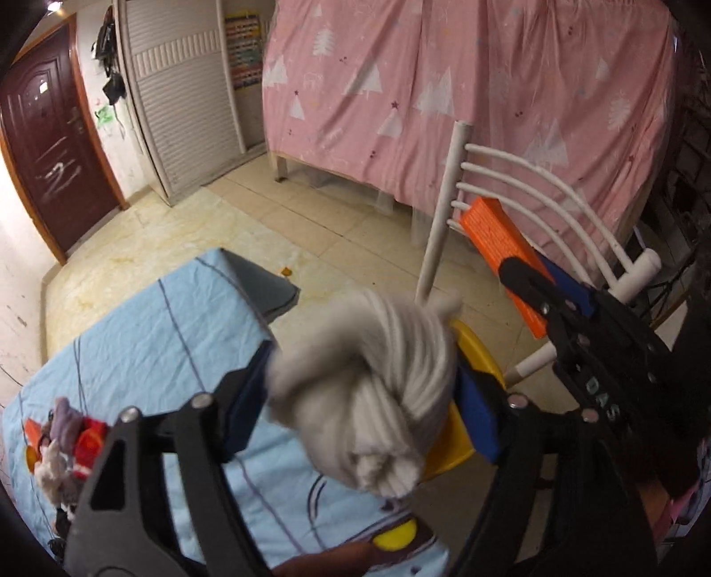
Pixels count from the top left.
In this image, the depth of the pink curtain at column 467, row 89 is roughly 80.6 centimeters.
The blue-covered table at column 147, row 342 lies at roughly 21.5 centimeters from the camera.
The distance from the camera to the rolled grey-white sock at column 369, row 391 is 9.3 centimeters.
A string stretched from the surface at column 358, row 173 to the rolled grey-white sock at column 369, row 391 would measure 134.9 centimeters.
The depth at the surface at column 464, row 304 is 113.8 centimeters.
Weighing the surface at column 384, row 426 against the surface at column 328, row 511 for camera distance, the nearer is the surface at column 384, row 426.
The 3D distance between the pink curtain at column 467, row 89 and the surface at column 384, row 426 comes to 114.3 centimeters.
The surface at column 406, row 331 lies at roughly 10.2 centimeters from the camera.
